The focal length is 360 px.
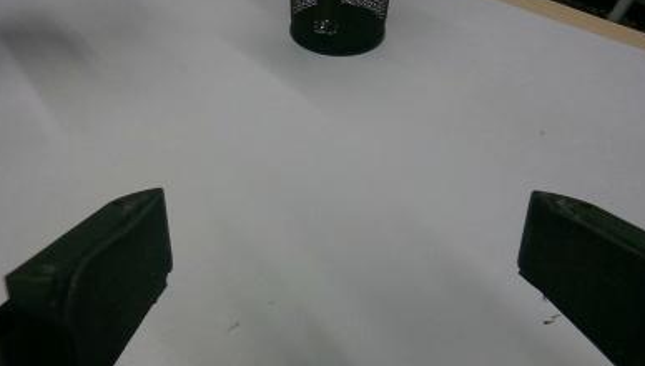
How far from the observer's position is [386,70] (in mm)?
279

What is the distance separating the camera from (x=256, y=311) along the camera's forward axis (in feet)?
0.521

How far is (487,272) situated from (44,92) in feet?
1.018

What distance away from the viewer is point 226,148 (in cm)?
22.1

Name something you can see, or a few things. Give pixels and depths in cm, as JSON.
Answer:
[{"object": "cup", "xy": [339, 10], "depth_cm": 26.4}]

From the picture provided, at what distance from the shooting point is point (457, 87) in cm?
26.7

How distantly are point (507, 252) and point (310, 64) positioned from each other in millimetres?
192

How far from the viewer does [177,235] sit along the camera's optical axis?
18.2cm

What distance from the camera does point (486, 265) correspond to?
17.6 centimetres

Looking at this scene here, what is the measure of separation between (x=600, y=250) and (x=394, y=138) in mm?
164

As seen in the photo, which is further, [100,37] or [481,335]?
[100,37]

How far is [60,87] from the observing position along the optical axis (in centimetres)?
25.7

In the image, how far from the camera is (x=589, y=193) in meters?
0.206

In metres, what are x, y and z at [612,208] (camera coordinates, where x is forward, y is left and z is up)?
(0.200, -0.158, -0.014)

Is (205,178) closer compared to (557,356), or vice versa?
(557,356)

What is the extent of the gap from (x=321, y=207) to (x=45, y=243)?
5.55 inches

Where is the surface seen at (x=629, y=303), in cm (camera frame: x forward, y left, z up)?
(6.9, -5.7, -2.2)

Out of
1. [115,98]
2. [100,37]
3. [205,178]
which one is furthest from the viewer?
[100,37]
